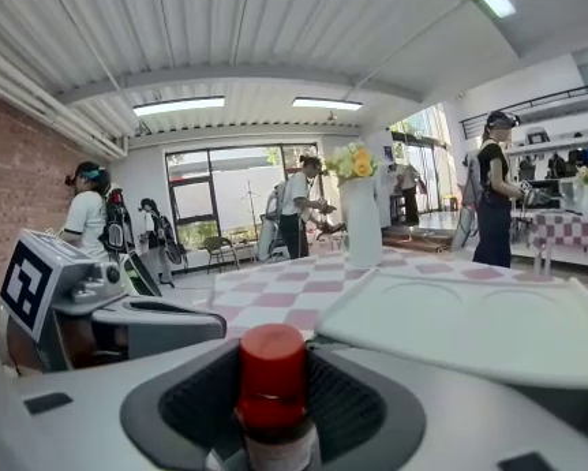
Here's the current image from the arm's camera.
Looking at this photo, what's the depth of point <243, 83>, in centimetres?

The camera is 262.7 cm from point <243, 83>.

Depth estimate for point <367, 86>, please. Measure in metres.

2.841 m, roughly.

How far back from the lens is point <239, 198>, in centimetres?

Around 442.9 cm.

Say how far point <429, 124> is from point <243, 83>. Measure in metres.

It comes to 5.509 m.

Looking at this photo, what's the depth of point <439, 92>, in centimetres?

Depth: 293.4 cm.

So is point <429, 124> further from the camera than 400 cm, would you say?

yes

